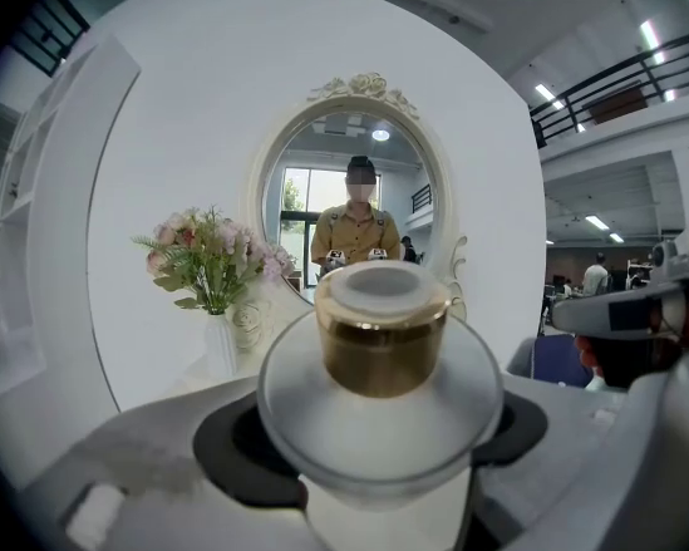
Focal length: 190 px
Which one is closer to the lens, the white vase @ (224, 343) or pixel (380, 213), in this image?
Answer: the white vase @ (224, 343)
Could you estimate how far pixel (256, 221) is from the camera?
Answer: Close to 40.0cm.
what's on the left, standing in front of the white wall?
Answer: It's a bunch of pink and white flowers with green leaves in a white vase.
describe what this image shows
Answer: A fisheye view of a gripper holding a clear, round object with a shiny gold collar in front of an ornate oval mirror, with flowers to the left and an open workspace on the right.
I'm wondering how far the white vase @ (224, 343) is from pixel (269, 165).
Answer: 39.5cm
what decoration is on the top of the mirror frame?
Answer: carved roses and leaves
